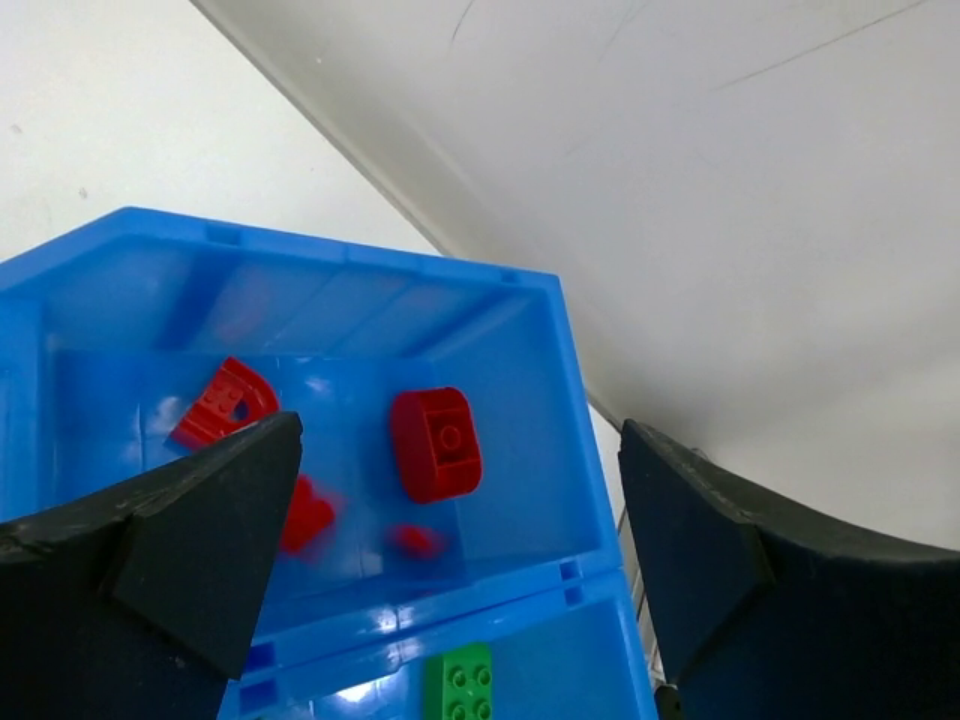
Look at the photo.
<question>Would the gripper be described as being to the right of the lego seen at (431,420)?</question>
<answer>yes</answer>
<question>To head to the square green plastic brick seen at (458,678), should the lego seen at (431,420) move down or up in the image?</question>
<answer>down</answer>
